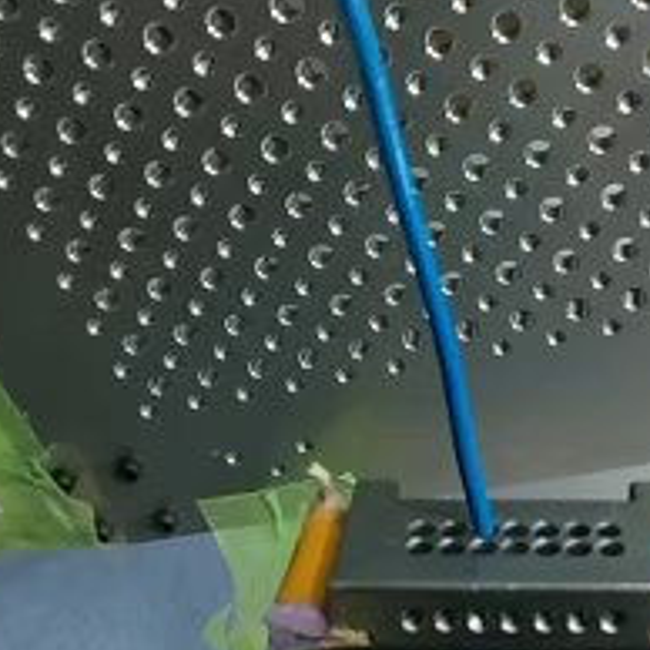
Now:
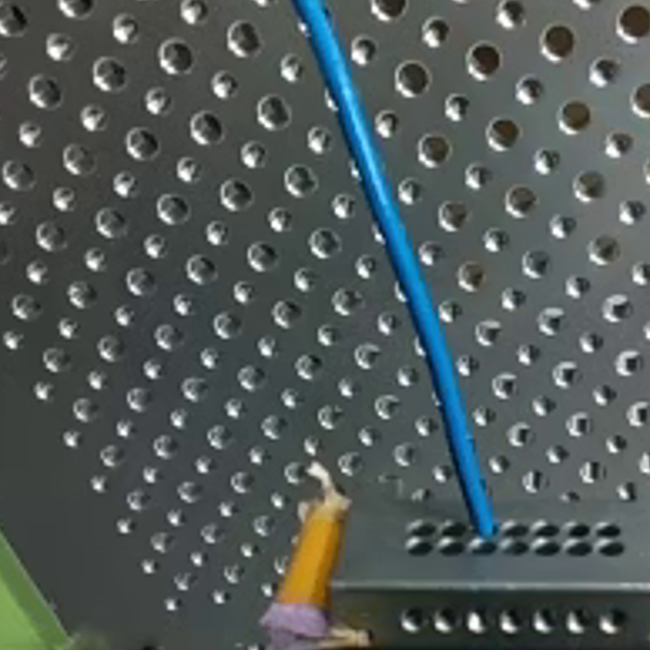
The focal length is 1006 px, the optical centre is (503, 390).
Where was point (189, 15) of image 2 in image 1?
out of view
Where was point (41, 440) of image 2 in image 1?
[4, 234]
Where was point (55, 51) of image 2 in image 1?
out of view
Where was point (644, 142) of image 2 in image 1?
out of view
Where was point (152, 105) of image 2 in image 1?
out of view
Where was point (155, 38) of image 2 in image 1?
out of view
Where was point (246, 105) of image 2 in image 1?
out of view
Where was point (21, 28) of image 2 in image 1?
out of view
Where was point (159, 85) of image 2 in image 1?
out of view
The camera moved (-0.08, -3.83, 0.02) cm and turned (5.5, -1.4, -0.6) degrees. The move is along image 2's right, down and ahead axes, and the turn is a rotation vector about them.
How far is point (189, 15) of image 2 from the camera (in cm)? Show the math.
Match in image 1: out of view, so can't triangulate
Depth ≈ 26.4 cm
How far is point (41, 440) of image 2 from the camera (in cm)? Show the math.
Match in image 1: (4, 234)
Lens distortion: small
Corrected for the turn = (4, 234) rotated by (-5.5, 1.4, 0.6) degrees = (40, 328)
Disparity in y = 328 - 440 = -112 px
Pixels from centre = 328 - 390 = -62 px
Depth = (focal length * move down - pixels from centre * move ahead) / disparity = (1006 * (-3.83) - (-62) * 0.02) / (-112) = (-3852.98 - (-1.24)) / (-112) = -3851.74 / (-112) = 34.4 cm
